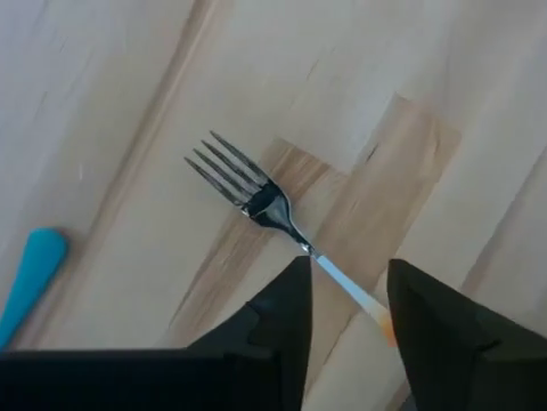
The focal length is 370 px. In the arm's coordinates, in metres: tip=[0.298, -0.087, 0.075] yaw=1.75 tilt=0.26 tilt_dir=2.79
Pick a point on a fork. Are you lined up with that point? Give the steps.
Fork: pixel (252, 192)
Spot straight below the gripper: (316, 225)
Error right in the image: about -0.032 m
Error up in the image: about 0.018 m
Image right, in the arm's axes = (cos(yaw), sin(yaw)) = (cos(1.75), sin(1.75)) = (-0.178, 0.984)
Image up, in the arm's axes = (-sin(yaw), cos(yaw)) = (-0.984, -0.178)
Move = error right * image right + error up * image up = -0.032 * (-0.178, 0.984) + 0.018 * (-0.984, -0.178) = (-0.012, -0.035) m
Goal = tip + move = (0.298, -0.087) + (-0.012, -0.035) = (0.286, -0.122) m
Distance to move = sqrt((-0.012)^2 + (-0.035)^2) = 0.037 m
Lined up (within 0.02 m)? 0.037 >= 0.02, so no
